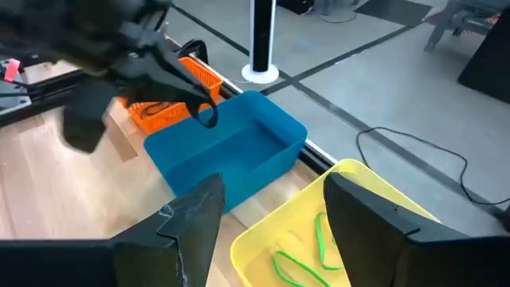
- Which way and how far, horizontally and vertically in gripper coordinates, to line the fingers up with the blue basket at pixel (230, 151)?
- Left by 4.6 cm and down by 9.9 cm.
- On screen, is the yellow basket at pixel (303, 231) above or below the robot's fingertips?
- Below.
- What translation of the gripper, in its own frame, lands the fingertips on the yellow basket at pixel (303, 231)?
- Right by 4.8 cm, down by 15.5 cm and forward by 15.7 cm.
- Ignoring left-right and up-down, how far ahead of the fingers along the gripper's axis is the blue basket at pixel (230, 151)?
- About 27.0 cm.
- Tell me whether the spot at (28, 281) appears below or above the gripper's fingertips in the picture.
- Below.
